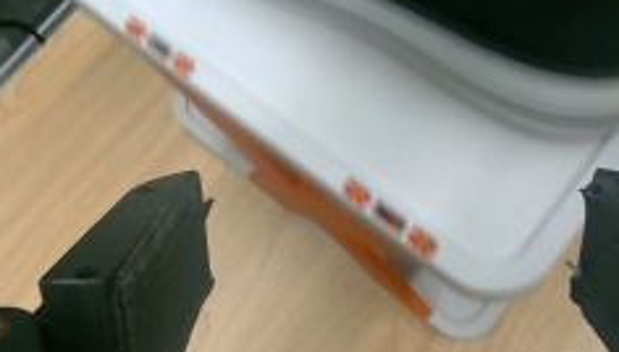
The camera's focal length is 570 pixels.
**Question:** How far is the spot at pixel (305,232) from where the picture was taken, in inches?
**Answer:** approximately 14.4 inches

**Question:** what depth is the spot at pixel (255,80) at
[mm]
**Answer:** approximately 210 millimetres

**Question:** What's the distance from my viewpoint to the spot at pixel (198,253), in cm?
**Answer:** approximately 10.2 centimetres

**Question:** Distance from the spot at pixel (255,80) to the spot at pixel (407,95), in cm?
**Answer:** approximately 5.5 centimetres

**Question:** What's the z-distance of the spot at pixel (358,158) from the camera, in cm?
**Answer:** approximately 19.5 centimetres

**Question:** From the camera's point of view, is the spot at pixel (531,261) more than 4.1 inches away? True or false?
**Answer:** true

